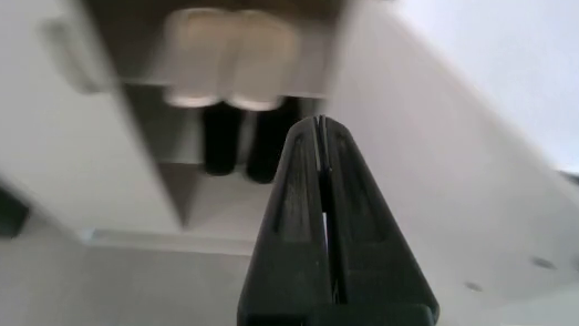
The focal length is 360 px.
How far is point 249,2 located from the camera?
0.56 metres

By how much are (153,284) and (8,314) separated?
338 mm

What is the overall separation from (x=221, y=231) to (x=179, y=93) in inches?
17.25

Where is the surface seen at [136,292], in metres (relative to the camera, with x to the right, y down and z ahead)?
(-0.377, 0.318, 0.907)

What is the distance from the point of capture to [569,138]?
83.2 centimetres

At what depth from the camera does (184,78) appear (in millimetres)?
507

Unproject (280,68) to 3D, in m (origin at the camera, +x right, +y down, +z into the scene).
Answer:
(-0.013, -0.138, 0.522)

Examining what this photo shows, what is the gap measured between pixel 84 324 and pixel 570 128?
1213 millimetres

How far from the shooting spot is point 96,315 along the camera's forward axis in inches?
34.76

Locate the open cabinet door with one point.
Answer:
(461, 183)

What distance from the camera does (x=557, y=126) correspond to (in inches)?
31.34

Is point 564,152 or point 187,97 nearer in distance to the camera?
point 187,97

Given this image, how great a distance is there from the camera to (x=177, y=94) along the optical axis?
50.0cm

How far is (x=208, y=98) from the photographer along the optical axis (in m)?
0.50

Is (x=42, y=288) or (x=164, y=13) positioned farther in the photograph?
(x=42, y=288)

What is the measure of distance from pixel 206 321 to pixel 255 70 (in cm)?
64.3

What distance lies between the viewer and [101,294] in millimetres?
902
